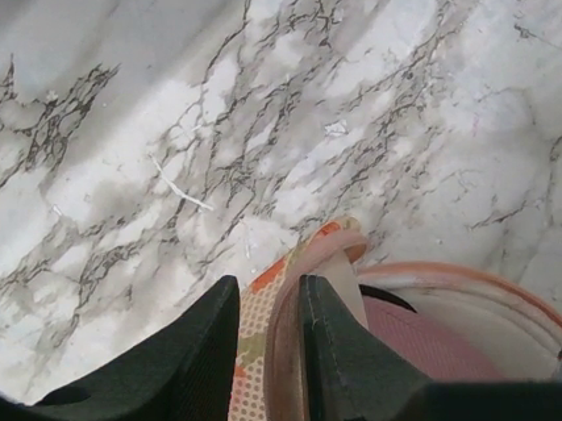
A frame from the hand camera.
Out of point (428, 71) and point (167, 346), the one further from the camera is point (428, 71).
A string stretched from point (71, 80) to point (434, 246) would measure 20.0cm.
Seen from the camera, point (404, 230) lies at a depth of 26.9cm.
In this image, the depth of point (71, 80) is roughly 29.4cm.
